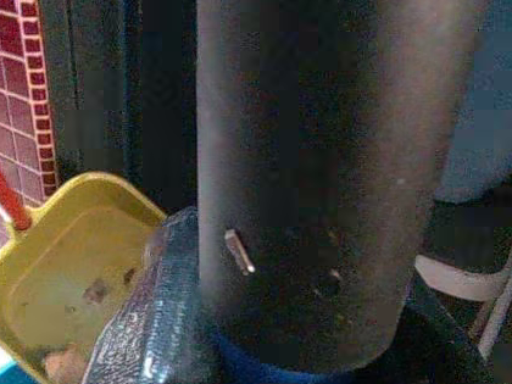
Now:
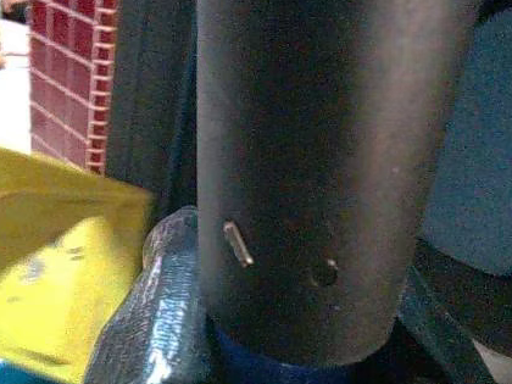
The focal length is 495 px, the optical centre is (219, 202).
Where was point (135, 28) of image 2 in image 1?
[60, 13]
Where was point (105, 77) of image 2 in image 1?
[40, 69]
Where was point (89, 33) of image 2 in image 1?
[14, 27]
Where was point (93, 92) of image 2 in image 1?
[30, 86]
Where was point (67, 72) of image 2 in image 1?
[1, 72]
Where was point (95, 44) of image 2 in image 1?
[23, 37]
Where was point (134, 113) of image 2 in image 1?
[77, 103]
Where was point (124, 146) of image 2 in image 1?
[74, 138]
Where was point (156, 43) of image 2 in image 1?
[85, 27]
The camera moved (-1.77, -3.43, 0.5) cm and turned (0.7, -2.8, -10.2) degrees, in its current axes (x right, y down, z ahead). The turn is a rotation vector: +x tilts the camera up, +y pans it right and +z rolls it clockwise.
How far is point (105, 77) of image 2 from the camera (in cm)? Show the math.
In image 1: (40, 69)
Lens distortion: small
With the camera's turn undone = (40, 69) rotated by (-0.7, 2.8, 10.2) degrees = (93, 50)
Shift in y = 50 − 77 = -27 px
Pixels from centre = 50 − 202 = -152 px
Depth = (focal length × move down − pixels from centre × move ahead) / shift = (495 × (-3.43) − (-152) × 0.5) / (-27) = (-1697.85 − (-76)) / (-27) = -1621.85 / (-27) = 60.1 cm
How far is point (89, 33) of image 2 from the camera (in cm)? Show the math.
In image 1: (14, 27)
Lens distortion: small
With the camera's turn undone = (14, 27) rotated by (-0.7, 2.8, 10.2) degrees = (75, 6)
Shift in y = 6 − 33 = -27 px
Pixels from centre = 6 − 202 = -196 px
Depth = (focal length × move down − pixels from centre × move ahead) / shift = (495 × (-3.43) − (-196) × 0.5) / (-27) = (-1697.85 − (-98)) / (-27) = -1599.85 / (-27) = 59.3 cm
